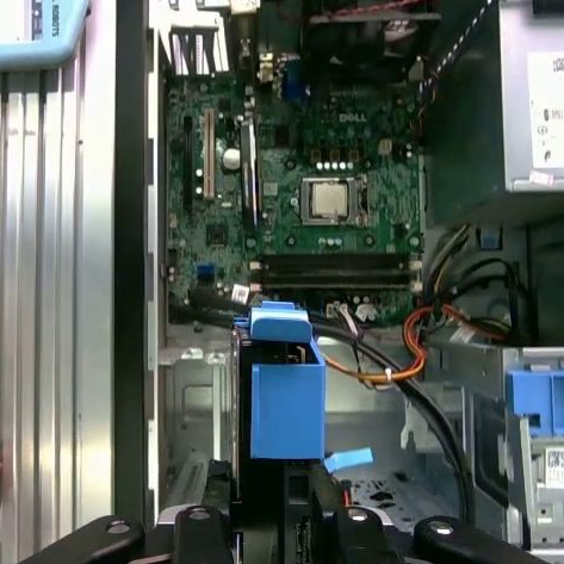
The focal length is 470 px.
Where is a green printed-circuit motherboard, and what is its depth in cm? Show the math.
Location: (336, 154)
Edges: (168, 194), (420, 209)
Apparent size = sqrt((420 - 168)^2 + (209 - 194)^2) = 252 px
Real size ≈ 24.5 cm
Depth = focal length * real size / apparent size = 470 * 24.5 / 252 = 45.7 cm
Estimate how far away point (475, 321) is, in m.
0.441
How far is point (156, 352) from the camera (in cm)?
30.4
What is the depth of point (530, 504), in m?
0.266
